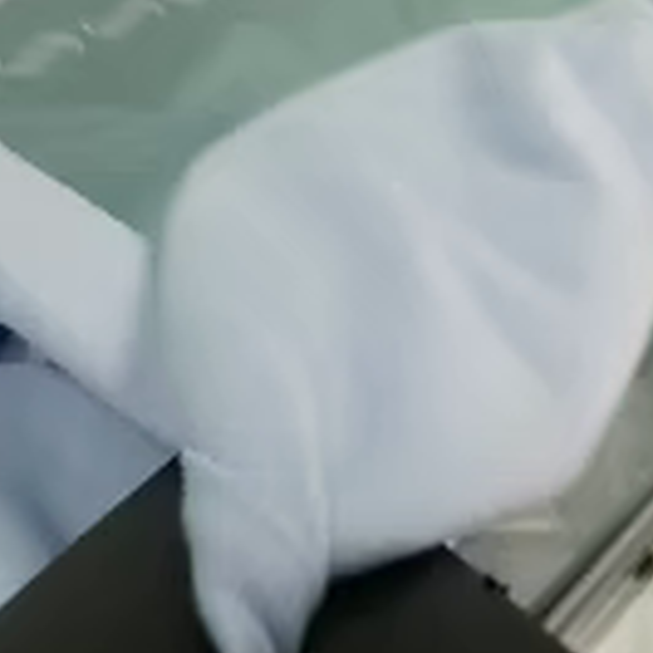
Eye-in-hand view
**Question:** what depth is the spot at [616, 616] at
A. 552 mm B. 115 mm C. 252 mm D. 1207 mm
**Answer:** A

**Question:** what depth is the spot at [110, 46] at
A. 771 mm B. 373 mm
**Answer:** B

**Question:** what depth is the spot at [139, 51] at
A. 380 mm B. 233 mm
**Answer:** A

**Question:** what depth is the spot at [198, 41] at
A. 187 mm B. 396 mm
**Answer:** B

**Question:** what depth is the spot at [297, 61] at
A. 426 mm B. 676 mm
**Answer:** A

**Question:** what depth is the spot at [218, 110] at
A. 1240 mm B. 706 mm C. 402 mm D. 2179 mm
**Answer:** C

